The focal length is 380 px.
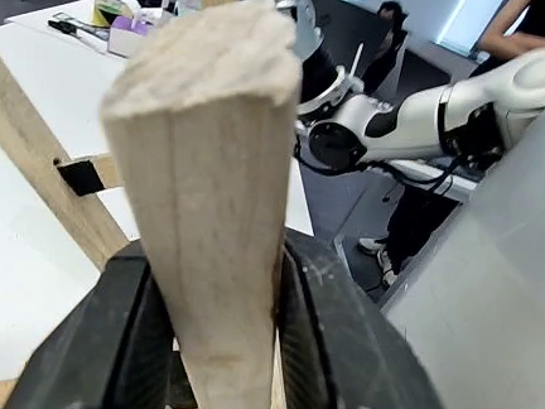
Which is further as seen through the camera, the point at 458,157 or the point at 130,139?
the point at 458,157

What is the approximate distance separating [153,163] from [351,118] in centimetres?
40.7

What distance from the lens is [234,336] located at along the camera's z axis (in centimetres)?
8.3

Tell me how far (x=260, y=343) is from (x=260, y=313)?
0.010 meters

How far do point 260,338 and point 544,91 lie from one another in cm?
35.4

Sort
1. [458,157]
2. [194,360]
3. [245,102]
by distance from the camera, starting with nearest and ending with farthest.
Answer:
[245,102] → [194,360] → [458,157]

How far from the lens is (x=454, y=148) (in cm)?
39.8

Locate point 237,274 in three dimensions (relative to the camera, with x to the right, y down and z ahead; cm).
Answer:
(-0.7, 1.3, 7.2)

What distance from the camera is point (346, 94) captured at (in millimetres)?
453

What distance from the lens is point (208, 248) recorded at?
0.067 meters

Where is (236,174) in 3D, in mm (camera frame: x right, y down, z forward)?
(-6, -5, 61)

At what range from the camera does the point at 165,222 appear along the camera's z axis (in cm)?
6.2

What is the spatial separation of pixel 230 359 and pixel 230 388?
1.6 centimetres

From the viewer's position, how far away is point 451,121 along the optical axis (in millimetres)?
388

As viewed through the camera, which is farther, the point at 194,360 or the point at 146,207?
the point at 194,360

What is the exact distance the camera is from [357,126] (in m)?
0.441

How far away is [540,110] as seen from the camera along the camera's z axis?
0.335 meters

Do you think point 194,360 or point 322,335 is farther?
point 194,360

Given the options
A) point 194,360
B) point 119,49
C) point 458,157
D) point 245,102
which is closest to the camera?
point 245,102

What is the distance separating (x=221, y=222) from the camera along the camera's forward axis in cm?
6.4

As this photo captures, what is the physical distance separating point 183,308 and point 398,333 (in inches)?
1.57

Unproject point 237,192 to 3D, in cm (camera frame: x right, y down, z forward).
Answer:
(-0.6, -0.2, 6.2)

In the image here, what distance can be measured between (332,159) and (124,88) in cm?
42.3
